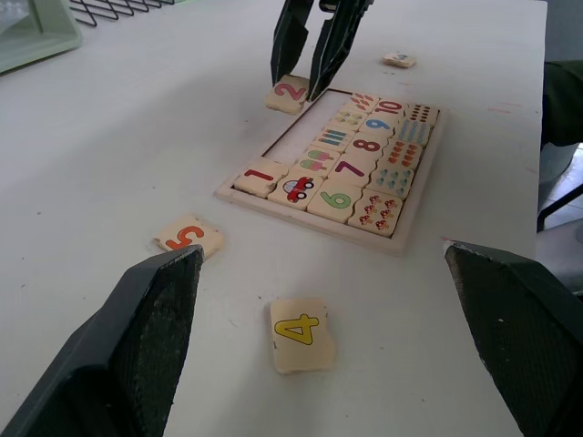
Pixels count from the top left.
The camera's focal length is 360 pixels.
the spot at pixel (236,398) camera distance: 6 inches
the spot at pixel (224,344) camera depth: 7 inches
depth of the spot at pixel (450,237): 9 inches
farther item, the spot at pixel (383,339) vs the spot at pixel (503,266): the spot at pixel (383,339)
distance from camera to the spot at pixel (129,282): 3 inches
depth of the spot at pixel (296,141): 12 inches
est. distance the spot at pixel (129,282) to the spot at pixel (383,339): 5 inches
